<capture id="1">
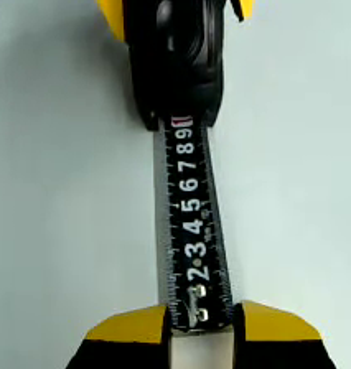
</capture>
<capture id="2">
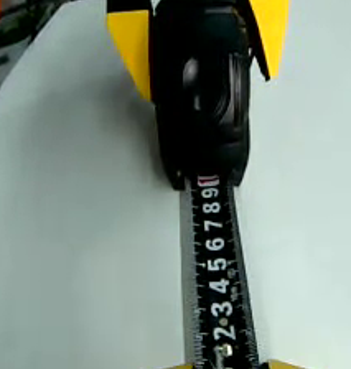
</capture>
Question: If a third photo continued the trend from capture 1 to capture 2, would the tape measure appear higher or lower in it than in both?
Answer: Lower.

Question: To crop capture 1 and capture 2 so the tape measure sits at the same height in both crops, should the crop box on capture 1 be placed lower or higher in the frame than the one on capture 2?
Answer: Higher.

